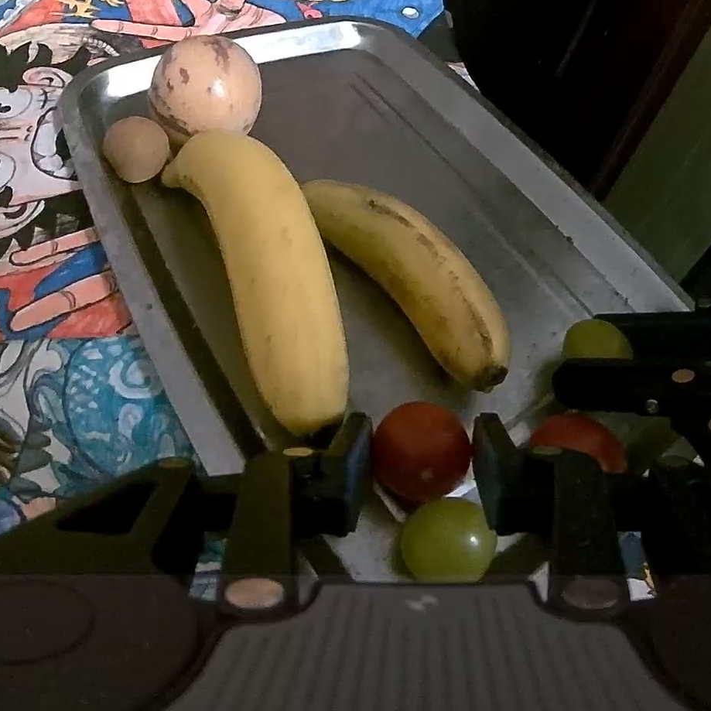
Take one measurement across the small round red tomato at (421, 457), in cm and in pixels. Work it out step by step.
True size ≈ 2.7 cm
Endpoints: (396, 406), (441, 496)
Size in the image = sqrt((441 - 396)^2 + (496 - 406)^2) = 101 px
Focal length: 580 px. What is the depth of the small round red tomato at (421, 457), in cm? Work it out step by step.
Distance = focal length * true size / size in the image = 580 * 2.7 / 101 = 15.5 cm
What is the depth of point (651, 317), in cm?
20.5
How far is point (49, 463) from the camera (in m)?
0.134
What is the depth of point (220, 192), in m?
0.179
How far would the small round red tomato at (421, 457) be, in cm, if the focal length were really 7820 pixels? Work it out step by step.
Distance = focal length * true size / size in the image = 7820 * 2.7 / 101 = 209.0 cm
